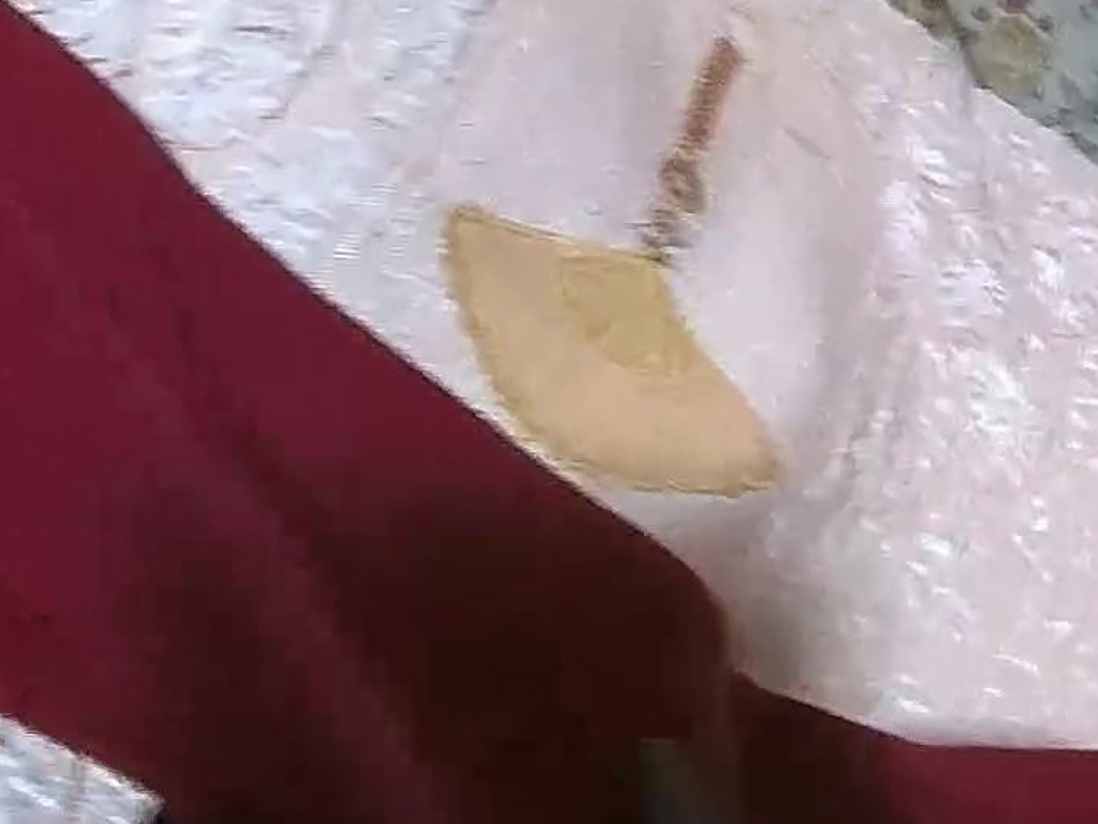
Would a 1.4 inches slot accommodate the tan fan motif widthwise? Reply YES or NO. NO
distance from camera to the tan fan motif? 6.4 inches
